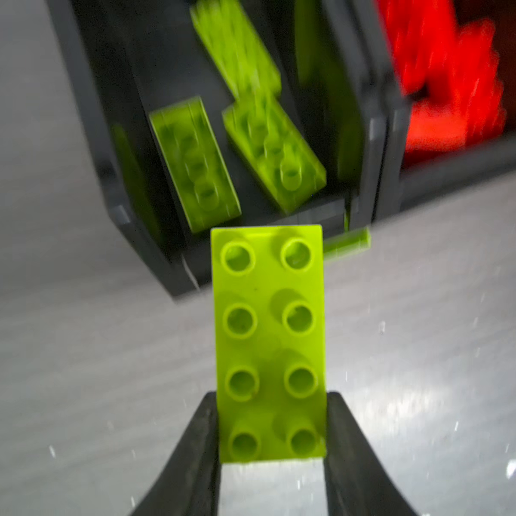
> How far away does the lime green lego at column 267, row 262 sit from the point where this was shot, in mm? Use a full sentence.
From the lens, the lime green lego at column 267, row 262 is about 83 millimetres away.
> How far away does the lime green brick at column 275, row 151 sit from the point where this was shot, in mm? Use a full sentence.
From the lens, the lime green brick at column 275, row 151 is about 181 millimetres away.
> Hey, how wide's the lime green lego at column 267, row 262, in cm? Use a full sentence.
The physical width of the lime green lego at column 267, row 262 comes out to 3.1 centimetres.
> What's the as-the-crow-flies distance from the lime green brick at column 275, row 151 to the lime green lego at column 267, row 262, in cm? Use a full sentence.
The actual distance between the lime green brick at column 275, row 151 and the lime green lego at column 267, row 262 is close to 11.5 centimetres.
